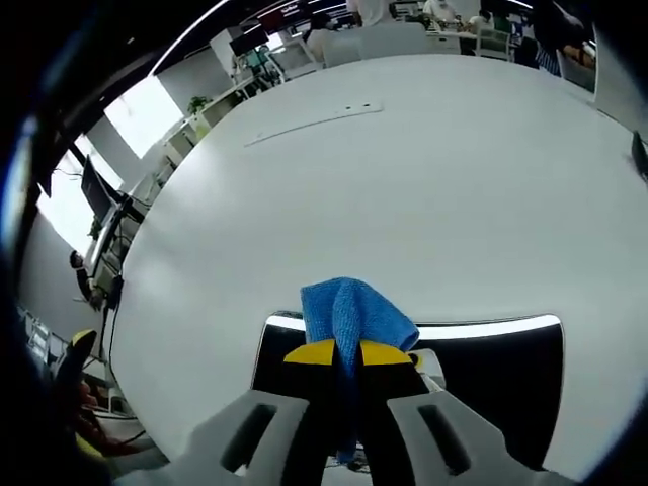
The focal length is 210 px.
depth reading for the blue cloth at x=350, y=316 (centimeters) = 10.9
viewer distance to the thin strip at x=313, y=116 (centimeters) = 34.1
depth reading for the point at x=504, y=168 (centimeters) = 16.6
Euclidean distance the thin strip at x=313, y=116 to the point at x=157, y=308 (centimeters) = 41.5
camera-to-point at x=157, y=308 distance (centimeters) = 22.2
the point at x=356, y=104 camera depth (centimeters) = 32.1
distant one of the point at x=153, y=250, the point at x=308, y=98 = point at x=308, y=98
